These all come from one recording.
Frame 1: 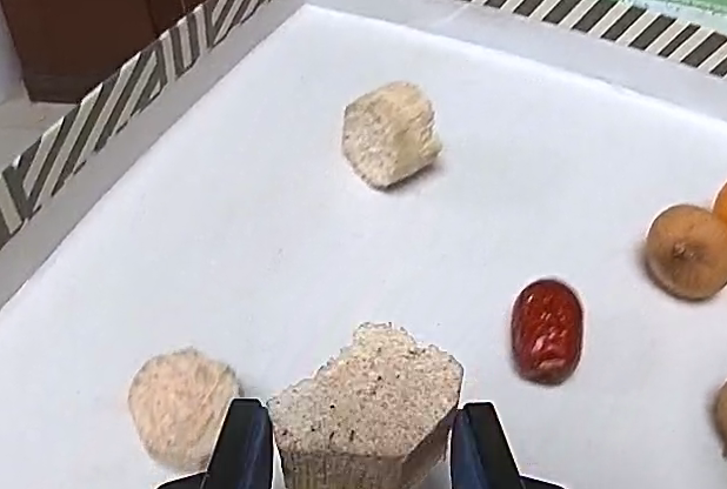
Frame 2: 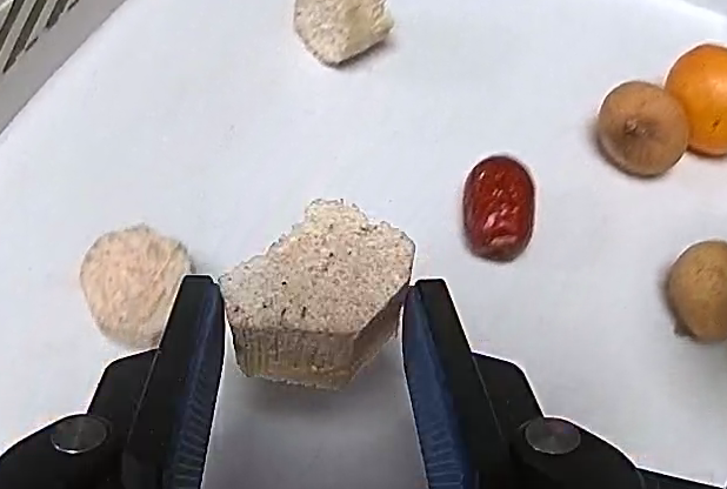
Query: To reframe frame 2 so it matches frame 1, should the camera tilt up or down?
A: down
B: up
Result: B
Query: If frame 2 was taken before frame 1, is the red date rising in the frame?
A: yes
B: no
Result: B
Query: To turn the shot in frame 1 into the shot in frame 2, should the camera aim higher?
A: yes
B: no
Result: B
